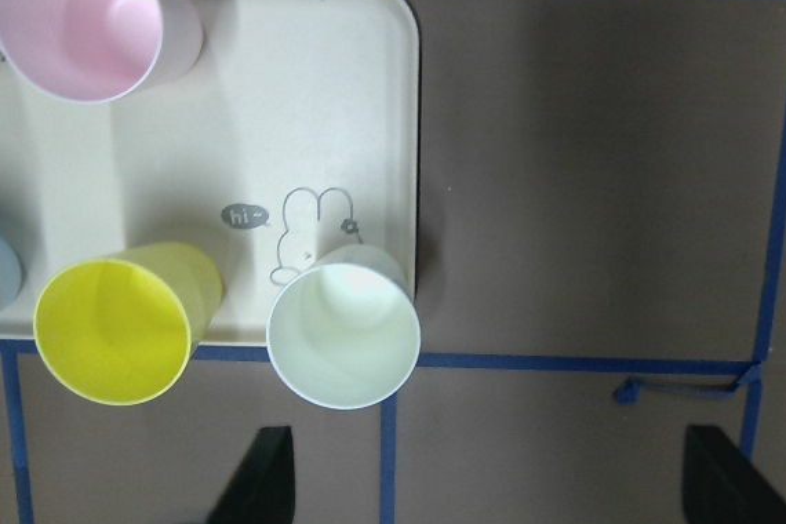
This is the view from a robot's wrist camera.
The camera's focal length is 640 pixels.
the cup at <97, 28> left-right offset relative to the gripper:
Left 20.2cm.
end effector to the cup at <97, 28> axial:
20.0cm.
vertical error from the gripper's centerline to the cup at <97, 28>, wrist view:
Up 13.4cm.
